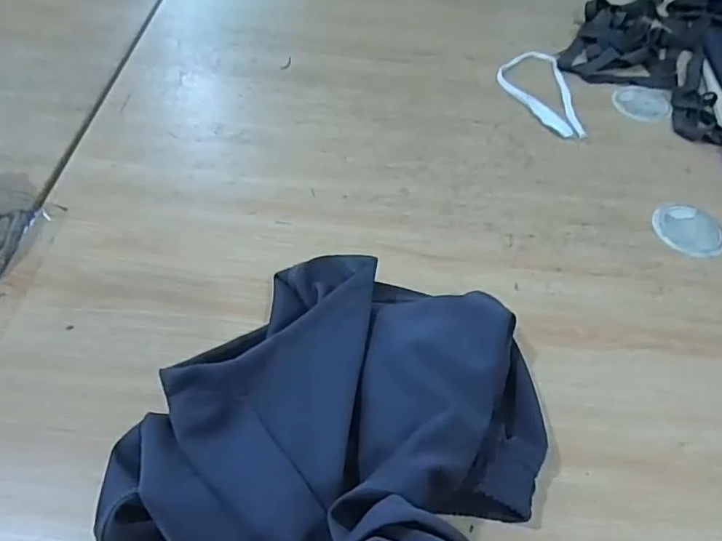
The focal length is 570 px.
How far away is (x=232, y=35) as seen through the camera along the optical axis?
2.290 ft

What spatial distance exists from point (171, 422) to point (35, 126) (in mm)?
386

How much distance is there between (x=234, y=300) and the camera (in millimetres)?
466

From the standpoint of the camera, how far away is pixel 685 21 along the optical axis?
0.773 metres

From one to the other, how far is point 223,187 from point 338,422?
0.958 feet

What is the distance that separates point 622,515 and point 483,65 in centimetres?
51.3

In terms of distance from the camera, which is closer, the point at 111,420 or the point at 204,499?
the point at 204,499

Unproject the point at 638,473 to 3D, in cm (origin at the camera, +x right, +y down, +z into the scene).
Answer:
(19.1, 14.0, 39.4)

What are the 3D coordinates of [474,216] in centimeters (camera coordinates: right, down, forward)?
(10.7, -5.1, 53.9)

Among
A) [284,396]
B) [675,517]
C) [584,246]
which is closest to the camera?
[284,396]

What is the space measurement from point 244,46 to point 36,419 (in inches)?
18.91

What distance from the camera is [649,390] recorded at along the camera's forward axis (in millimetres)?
436

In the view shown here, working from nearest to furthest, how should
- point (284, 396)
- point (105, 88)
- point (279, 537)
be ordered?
point (279, 537) < point (284, 396) < point (105, 88)

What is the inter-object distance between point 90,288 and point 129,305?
0.037 metres

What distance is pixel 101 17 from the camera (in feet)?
2.287

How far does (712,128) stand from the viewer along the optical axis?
62.9 cm

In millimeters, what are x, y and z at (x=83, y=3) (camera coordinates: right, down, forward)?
(-345, -333, 713)

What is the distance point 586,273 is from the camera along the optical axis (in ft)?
1.652

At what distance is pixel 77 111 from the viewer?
0.591m

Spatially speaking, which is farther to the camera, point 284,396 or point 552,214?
point 552,214

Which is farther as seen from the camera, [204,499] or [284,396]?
[284,396]

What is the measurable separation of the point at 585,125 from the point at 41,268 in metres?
0.557

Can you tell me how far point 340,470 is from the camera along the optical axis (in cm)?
31.7
